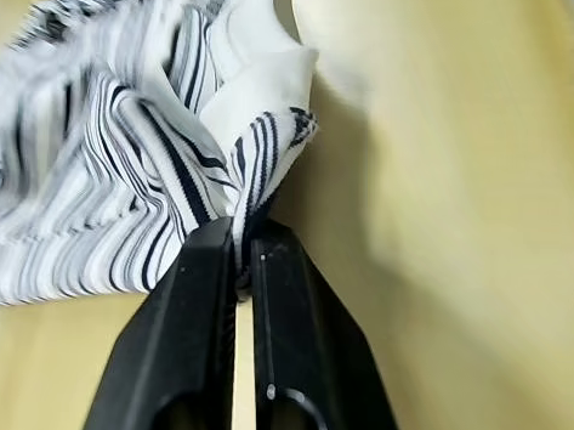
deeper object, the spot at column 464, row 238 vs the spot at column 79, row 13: The spot at column 79, row 13
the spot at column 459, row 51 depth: 117 mm
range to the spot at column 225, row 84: 143 mm
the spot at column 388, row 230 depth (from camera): 106 mm
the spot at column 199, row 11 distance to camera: 182 mm
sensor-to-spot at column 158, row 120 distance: 155 mm
